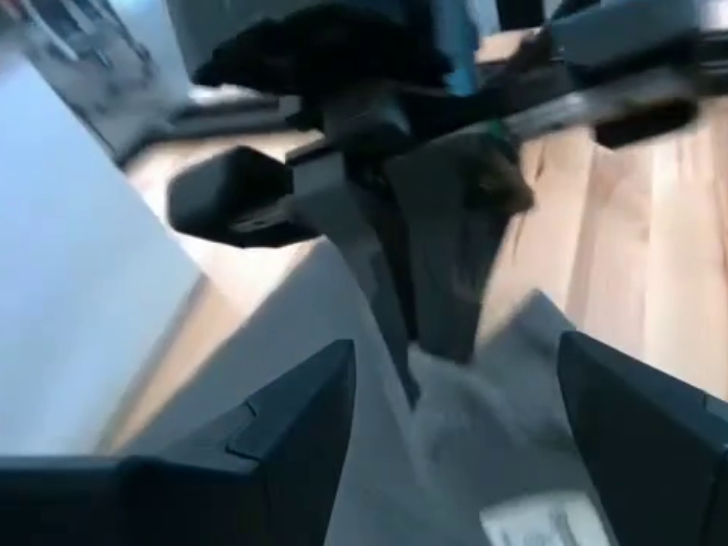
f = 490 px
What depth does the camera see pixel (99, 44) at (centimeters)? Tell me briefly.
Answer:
The range from the camera to pixel (99, 44) is 395.5 centimeters.
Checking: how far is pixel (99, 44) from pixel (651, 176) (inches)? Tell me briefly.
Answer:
Pixel (651, 176) lies at a distance from pixel (99, 44) of about 179.7 inches.
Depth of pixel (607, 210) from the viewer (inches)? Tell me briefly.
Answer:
The distance from the camera to pixel (607, 210) is 13.2 inches.
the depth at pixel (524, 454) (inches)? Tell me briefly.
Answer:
The camera is separated from pixel (524, 454) by 9.3 inches.
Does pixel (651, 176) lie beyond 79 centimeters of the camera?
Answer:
No.
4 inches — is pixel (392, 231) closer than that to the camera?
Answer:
No.
